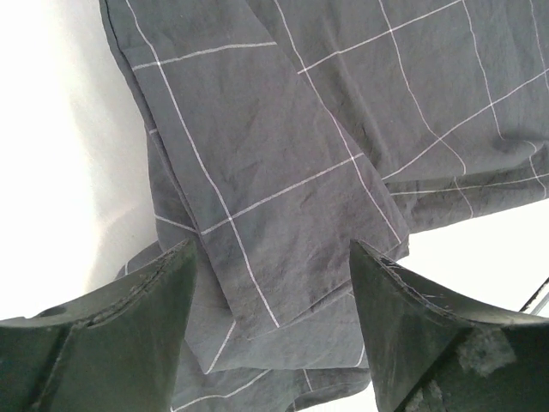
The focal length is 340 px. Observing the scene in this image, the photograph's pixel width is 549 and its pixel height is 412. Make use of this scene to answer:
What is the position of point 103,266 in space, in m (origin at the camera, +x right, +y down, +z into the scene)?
(-0.101, 0.035, 0.192)

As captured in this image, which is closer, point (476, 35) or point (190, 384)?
point (190, 384)

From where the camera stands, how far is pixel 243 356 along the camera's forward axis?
19.1 cm

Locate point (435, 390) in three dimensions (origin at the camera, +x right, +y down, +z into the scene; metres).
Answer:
(0.035, 0.040, 0.073)

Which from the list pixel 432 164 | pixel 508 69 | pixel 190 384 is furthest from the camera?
pixel 508 69

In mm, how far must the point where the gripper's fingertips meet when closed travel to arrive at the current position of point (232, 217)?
33

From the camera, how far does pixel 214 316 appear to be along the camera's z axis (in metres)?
0.178

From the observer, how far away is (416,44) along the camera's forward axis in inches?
10.55

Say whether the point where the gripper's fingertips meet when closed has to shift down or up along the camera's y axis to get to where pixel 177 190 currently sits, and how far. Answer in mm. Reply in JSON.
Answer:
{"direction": "up", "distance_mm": 27}

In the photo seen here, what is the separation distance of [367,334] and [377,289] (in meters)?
0.023

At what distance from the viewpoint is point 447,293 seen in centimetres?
8.6

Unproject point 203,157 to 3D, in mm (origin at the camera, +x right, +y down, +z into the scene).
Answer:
(-38, -25, 171)

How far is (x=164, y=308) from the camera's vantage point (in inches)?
4.17

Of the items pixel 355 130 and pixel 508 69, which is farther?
pixel 508 69

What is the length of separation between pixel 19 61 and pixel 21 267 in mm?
108

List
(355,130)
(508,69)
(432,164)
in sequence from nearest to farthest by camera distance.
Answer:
(355,130) < (432,164) < (508,69)

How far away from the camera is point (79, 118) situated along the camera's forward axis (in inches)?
7.18

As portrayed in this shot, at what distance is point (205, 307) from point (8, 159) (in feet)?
0.422

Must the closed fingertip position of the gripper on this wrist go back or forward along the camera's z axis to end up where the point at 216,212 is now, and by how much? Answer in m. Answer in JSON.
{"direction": "forward", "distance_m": 0.020}

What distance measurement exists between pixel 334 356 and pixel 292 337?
0.036 m

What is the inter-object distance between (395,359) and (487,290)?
0.299 meters

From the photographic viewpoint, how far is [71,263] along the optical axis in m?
0.187

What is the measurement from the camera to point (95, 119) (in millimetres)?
185

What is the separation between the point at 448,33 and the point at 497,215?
0.586 feet

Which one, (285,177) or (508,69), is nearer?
(285,177)

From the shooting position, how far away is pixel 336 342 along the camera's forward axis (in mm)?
204

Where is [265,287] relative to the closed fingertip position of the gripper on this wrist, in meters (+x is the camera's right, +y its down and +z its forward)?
(-0.004, 0.023, 0.023)
